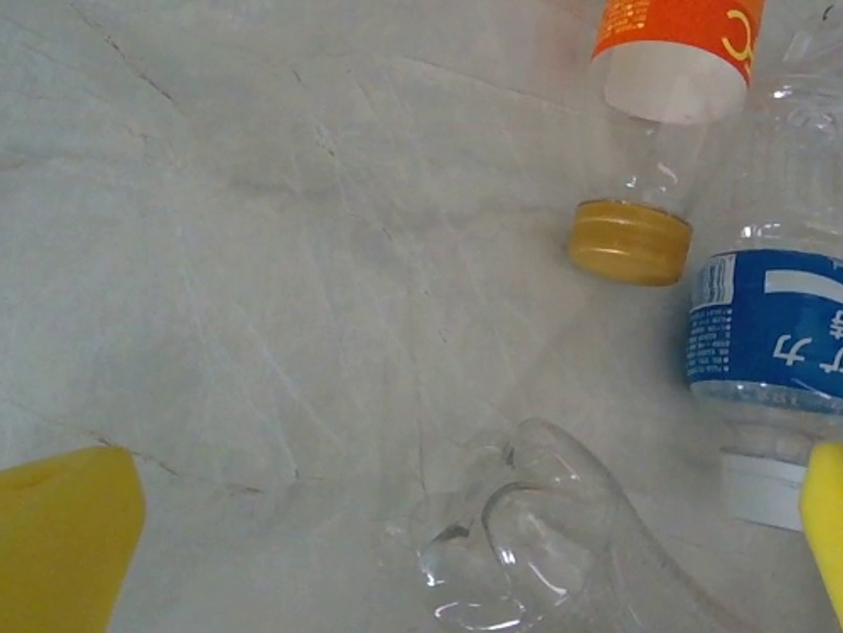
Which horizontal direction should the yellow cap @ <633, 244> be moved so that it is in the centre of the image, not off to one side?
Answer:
Left
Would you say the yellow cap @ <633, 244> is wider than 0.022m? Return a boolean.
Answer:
True
